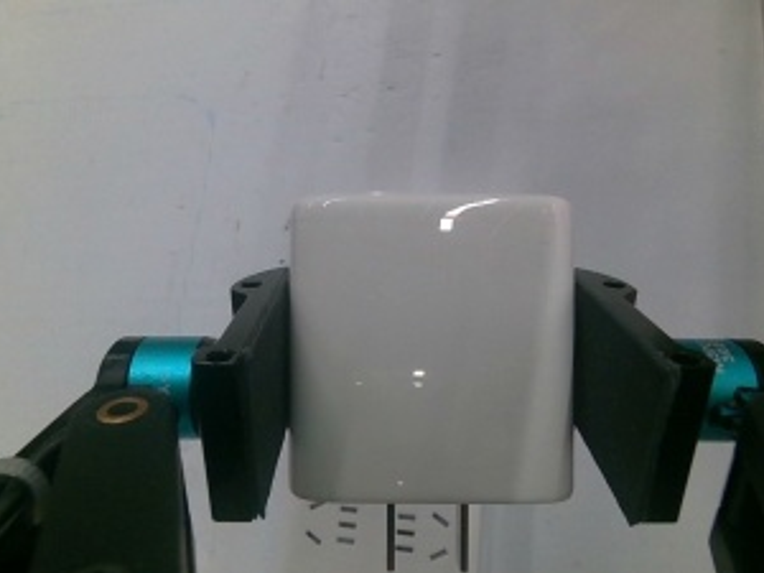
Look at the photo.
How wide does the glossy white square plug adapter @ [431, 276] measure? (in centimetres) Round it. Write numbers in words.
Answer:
five centimetres
